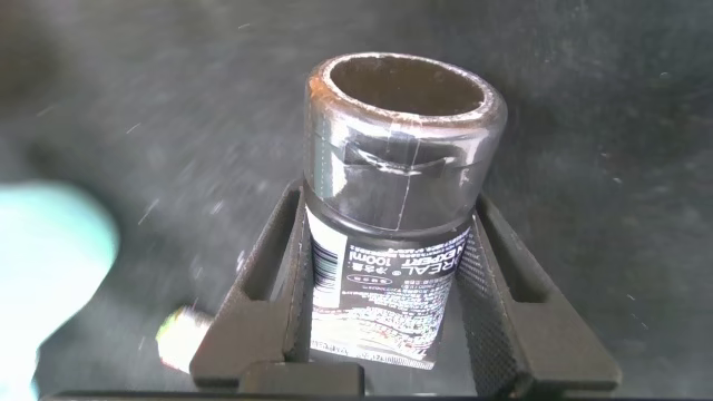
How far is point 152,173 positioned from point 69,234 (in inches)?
1.99

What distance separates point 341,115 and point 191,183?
0.133 meters

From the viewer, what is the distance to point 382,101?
99 millimetres

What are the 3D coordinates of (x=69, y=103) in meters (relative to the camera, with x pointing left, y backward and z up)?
(0.137, -0.173, 0.049)

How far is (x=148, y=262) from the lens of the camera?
0.212 m

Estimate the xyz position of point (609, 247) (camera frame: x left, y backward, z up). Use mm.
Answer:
(-117, -164, -20)

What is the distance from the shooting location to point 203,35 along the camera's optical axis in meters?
0.149

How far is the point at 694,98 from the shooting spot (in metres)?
0.131

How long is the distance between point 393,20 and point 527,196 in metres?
0.093

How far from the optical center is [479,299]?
0.090 metres

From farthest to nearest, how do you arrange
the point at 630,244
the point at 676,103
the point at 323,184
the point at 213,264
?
1. the point at 213,264
2. the point at 630,244
3. the point at 676,103
4. the point at 323,184

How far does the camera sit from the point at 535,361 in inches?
2.59

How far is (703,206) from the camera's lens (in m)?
0.145

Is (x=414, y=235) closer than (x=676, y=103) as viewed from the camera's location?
Yes

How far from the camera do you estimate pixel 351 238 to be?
0.305 ft

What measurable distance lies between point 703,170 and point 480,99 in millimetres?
116

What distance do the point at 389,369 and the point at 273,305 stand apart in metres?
0.173

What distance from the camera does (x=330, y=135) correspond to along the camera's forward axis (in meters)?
0.081

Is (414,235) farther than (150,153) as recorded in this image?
No

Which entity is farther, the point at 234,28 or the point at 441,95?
the point at 234,28

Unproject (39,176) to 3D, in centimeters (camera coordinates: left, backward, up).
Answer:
(17.2, -19.6, 1.5)

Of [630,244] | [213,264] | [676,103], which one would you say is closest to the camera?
[676,103]

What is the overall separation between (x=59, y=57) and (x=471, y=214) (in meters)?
0.191
